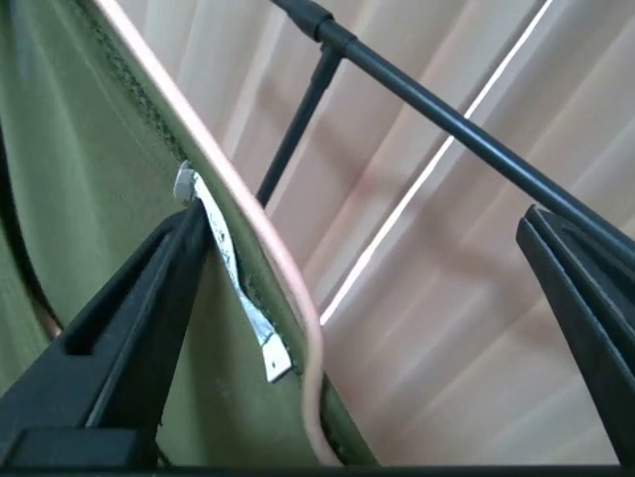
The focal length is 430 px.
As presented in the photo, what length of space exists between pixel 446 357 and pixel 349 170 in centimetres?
37.0

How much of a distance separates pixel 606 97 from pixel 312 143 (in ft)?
1.409

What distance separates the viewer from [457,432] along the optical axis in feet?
2.679

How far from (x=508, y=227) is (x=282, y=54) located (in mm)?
470

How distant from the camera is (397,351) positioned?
0.816m

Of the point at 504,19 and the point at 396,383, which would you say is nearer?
the point at 504,19

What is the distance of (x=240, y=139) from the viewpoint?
880 mm

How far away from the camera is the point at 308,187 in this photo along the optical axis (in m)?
0.781

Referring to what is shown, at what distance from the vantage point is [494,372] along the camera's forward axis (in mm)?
721

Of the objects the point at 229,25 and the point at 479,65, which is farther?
the point at 229,25

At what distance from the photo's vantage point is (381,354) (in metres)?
0.842

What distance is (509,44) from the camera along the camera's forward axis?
0.518 metres

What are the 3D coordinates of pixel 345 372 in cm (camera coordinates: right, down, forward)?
(6.2, 28.9, 92.3)

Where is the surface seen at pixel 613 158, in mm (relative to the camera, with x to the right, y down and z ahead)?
(360, -97, 506)

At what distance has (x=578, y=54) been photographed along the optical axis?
1.596 ft

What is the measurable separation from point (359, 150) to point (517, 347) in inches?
16.08

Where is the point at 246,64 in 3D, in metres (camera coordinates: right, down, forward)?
(-0.126, -0.311, 0.773)

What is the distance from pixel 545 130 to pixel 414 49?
204mm

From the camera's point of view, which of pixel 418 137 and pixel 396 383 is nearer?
pixel 418 137

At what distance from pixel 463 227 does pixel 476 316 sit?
0.152m

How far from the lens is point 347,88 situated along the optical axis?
2.155 feet
